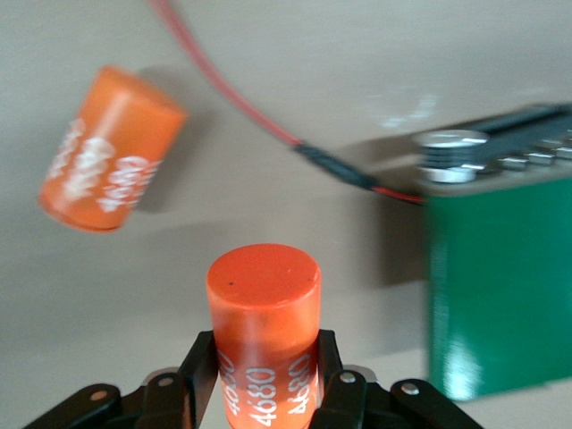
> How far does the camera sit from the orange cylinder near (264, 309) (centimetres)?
11.9 centimetres
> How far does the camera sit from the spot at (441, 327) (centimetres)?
20.6 centimetres
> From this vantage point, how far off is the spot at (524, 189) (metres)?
0.173 metres
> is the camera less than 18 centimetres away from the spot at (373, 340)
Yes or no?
no
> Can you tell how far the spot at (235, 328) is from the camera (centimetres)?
12.4 centimetres
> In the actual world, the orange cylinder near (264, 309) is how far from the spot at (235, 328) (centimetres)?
1.5 centimetres
